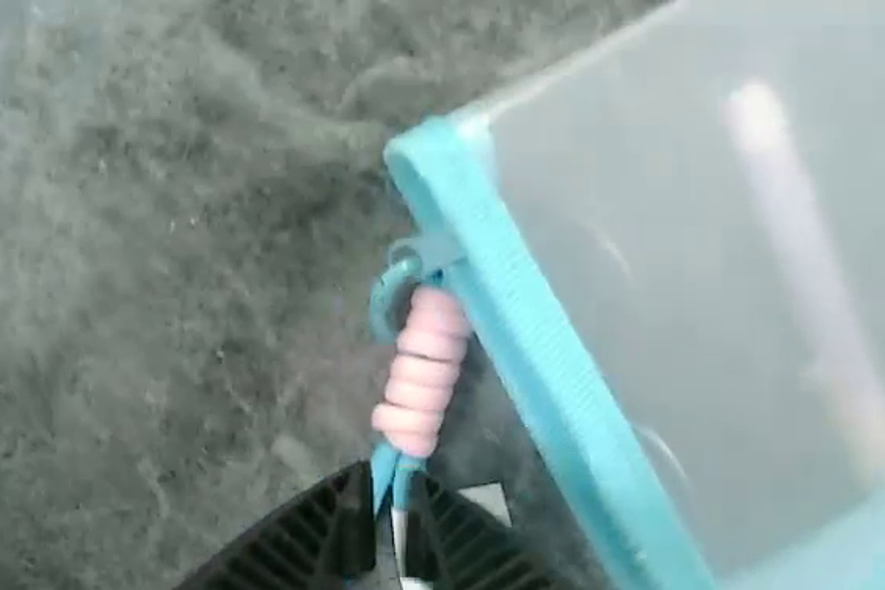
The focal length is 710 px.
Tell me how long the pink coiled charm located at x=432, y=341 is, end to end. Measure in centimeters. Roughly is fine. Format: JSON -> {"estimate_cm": 3}
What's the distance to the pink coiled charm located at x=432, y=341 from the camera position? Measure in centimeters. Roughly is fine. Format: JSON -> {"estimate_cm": 14}
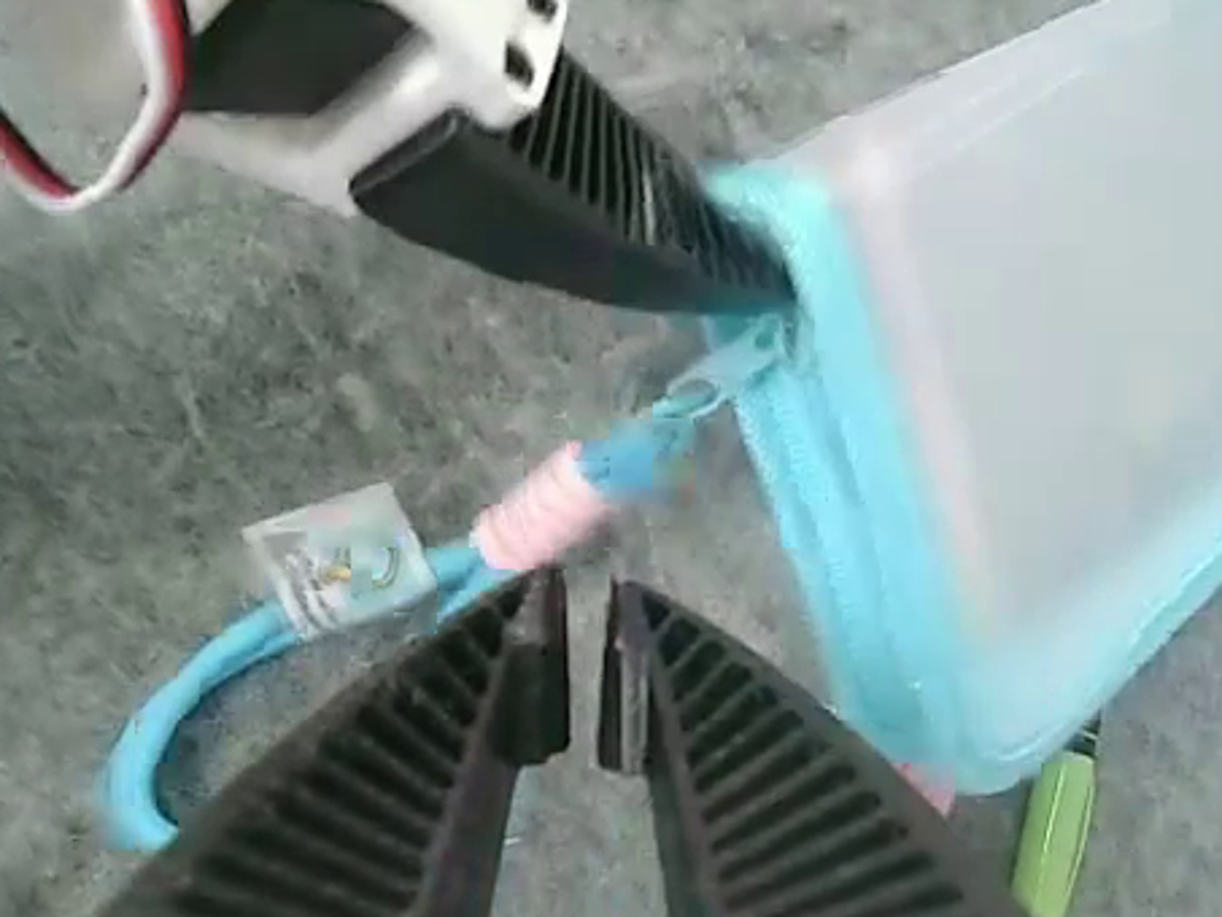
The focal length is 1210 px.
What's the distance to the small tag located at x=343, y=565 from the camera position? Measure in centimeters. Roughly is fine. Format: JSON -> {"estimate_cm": 25}
